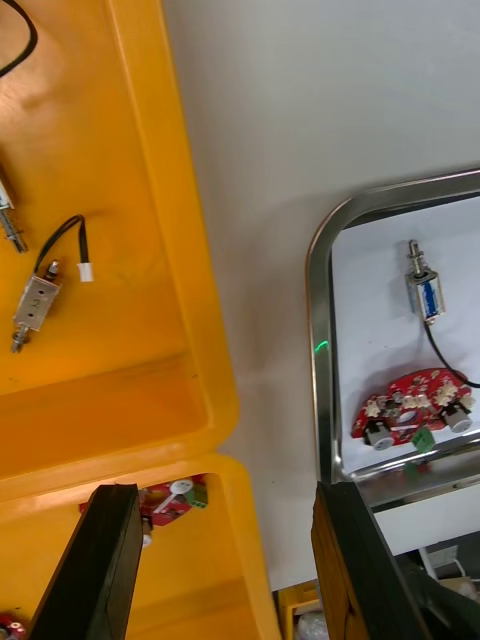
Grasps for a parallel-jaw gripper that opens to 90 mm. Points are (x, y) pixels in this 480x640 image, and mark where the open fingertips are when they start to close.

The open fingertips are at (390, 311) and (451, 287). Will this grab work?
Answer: Yes

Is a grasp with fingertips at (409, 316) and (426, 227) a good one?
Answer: No

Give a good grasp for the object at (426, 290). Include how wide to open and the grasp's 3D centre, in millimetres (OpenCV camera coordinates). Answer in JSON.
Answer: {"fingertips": [[392, 297], [446, 274]], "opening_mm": 38, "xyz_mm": [122, -16, 253]}

